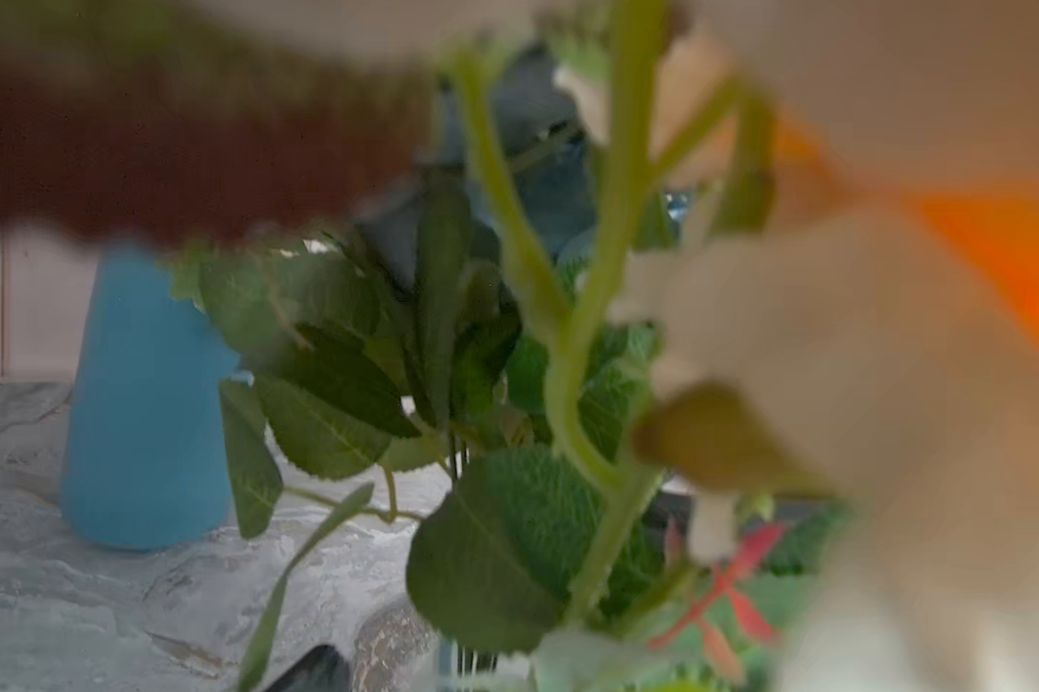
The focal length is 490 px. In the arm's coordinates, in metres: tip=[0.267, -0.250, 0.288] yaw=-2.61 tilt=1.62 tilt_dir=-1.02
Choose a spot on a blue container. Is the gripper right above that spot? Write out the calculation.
Blue container: pixel (140, 405)
Spot straight below the gripper: below the image
Offset right in the image ~ -0.223 m
Offset up in the image ~ 0.205 m
Image right, in the arm's axes = (cos(yaw), sin(yaw)) = (cos(-2.61), sin(-2.61)) = (-0.862, -0.507)
Image up, in the arm's axes = (-sin(yaw), cos(yaw)) = (0.507, -0.862)
Move = offset right * image right + offset up * image up = -0.223 * (-0.862, -0.507) + 0.205 * (0.507, -0.862) = (0.296, -0.064) m
New position = tip + move = (0.267, -0.250) + (0.296, -0.064) = (0.563, -0.314) m
Distance to move = sqrt(0.296**2 + (-0.064)**2) = 0.303 m
Lined up (within 0.02 m)? 0.303 >= 0.02, so no
